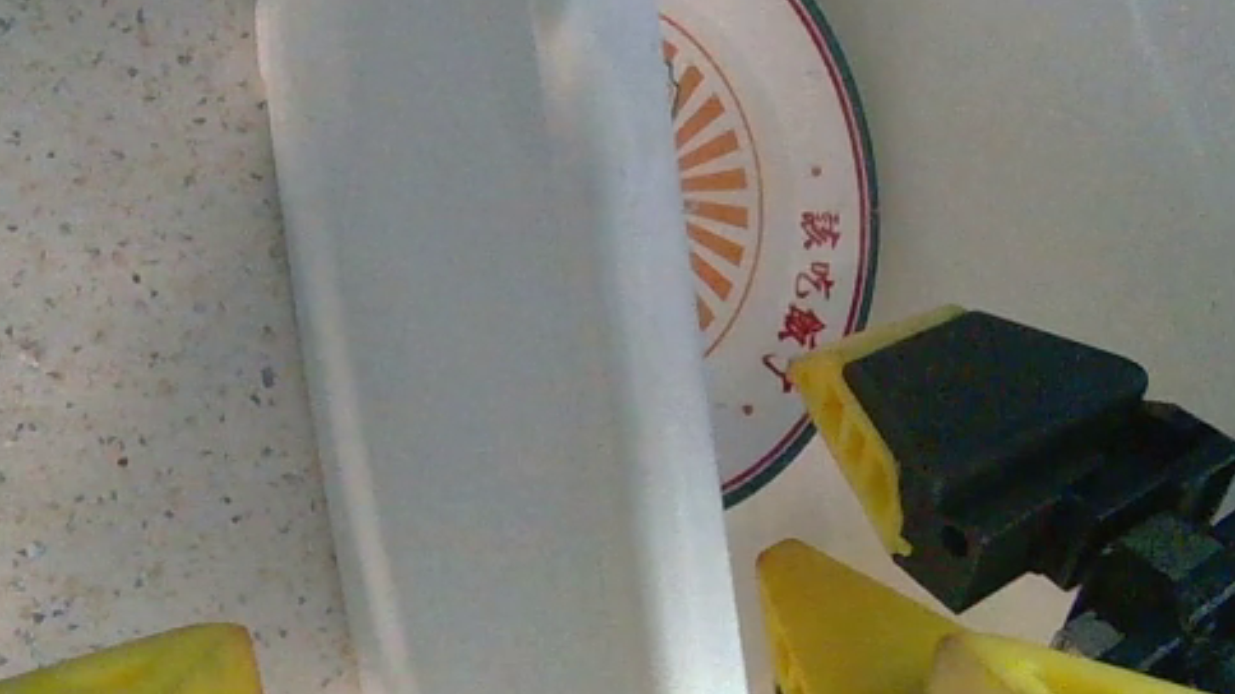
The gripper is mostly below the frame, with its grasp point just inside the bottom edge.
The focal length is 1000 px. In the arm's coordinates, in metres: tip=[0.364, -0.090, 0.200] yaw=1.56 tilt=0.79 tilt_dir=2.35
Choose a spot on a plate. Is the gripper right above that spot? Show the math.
Plate: pixel (776, 182)
Going straight down, the gripper lands at: (158, 494)
Error right in the image ≈ 0.167 m
Error up in the image ≈ 0.090 m
Image right, in the arm's axes = (cos(yaw), sin(yaw)) = (cos(1.56), sin(1.56)) = (0.011, 1.000)
Image up, in the arm's axes = (-sin(yaw), cos(yaw)) = (-1.000, 0.011)
Move = error right × image right + error up × image up = 0.167 × (0.011, 1.000) + 0.090 × (-1.000, 0.011) = (-0.088, 0.168) m
Goal = tip + move = (0.364, -0.090) + (-0.088, 0.168) = (0.276, 0.078) m
Distance to move = √((-0.088)² + 0.168²) = 0.190 m
Lined up (within 0.02 m)? 0.190 ≥ 0.02, so no
